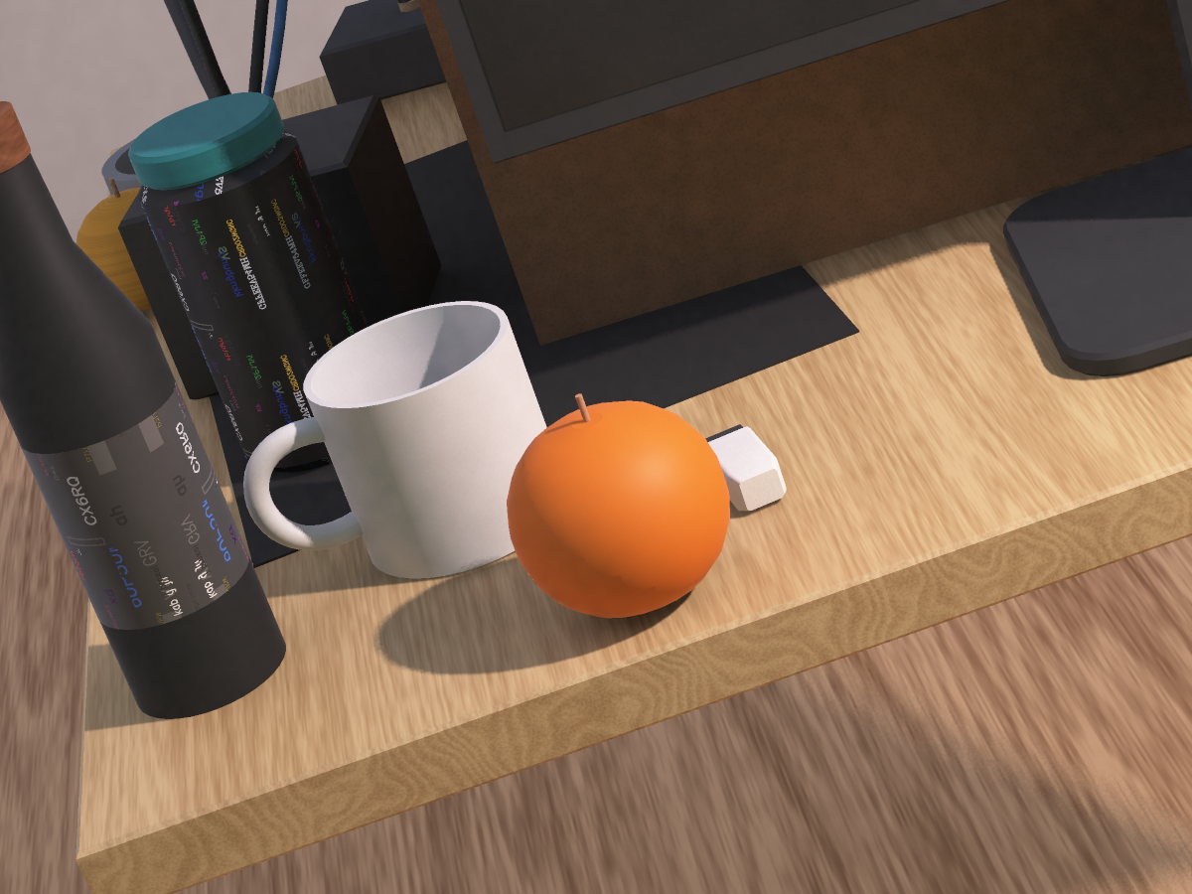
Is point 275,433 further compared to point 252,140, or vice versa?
point 252,140

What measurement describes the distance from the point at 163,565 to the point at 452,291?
1.140ft

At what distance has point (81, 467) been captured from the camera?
1010mm

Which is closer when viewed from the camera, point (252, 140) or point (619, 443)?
point (619, 443)

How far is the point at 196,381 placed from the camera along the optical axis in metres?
1.32

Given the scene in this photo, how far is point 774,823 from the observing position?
208.4 centimetres

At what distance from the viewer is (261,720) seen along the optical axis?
40.82 inches

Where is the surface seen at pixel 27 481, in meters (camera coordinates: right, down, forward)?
(-0.615, 0.037, 3.097)

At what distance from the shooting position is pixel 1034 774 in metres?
2.04

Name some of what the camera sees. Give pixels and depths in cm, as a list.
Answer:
- mug (413, 444): 106.5 cm
- jar (247, 258): 116.7 cm

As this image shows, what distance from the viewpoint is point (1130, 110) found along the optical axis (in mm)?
1222

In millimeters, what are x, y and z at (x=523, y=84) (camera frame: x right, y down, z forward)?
(-27, -137, 1087)

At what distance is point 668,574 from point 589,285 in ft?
0.93

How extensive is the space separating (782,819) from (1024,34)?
3.241ft

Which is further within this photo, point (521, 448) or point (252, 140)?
point (252, 140)

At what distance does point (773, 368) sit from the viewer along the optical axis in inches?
45.86

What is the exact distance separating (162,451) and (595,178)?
0.924 feet

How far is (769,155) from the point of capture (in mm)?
1223
